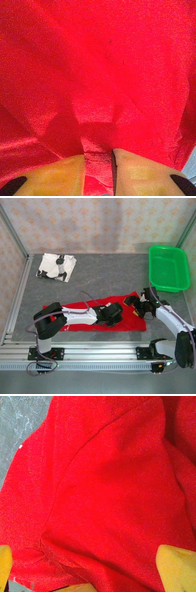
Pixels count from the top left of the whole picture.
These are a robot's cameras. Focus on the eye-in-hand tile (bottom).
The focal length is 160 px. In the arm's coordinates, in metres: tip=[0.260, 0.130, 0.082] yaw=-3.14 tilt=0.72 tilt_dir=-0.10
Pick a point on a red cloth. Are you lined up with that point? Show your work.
Red cloth: at (114, 490)
Where the gripper would land if it went straight down: (121, 521)
Gap right in the image ≈ -0.008 m
Gap up in the image ≈ 0.024 m
Image right, in the arm's axes = (cos(yaw), sin(yaw)) = (cos(-3.14), sin(-3.14)) = (-1.000, -0.002)
Image up, in the arm's axes = (-sin(yaw), cos(yaw)) = (0.002, -1.000)
Move = gap right × image right + gap up × image up = -0.008 × (-1.000, -0.002) + 0.024 × (0.002, -1.000) = (0.008, -0.024) m
Target = tip + move = (0.260, 0.130) + (0.008, -0.024) = (0.268, 0.106) m
Length of the move = √(0.008² + (-0.024)²) = 0.025 m
Lined up (within 0.02 m)? 0.025 ≥ 0.02, so no
